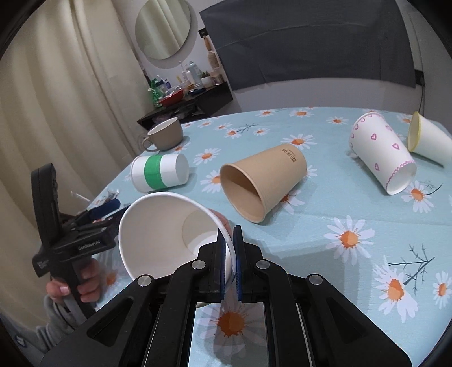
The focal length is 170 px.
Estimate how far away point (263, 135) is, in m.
0.350
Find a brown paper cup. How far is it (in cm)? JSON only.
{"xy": [263, 183], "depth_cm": 15.4}
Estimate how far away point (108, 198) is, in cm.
36.1
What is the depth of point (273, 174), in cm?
16.3
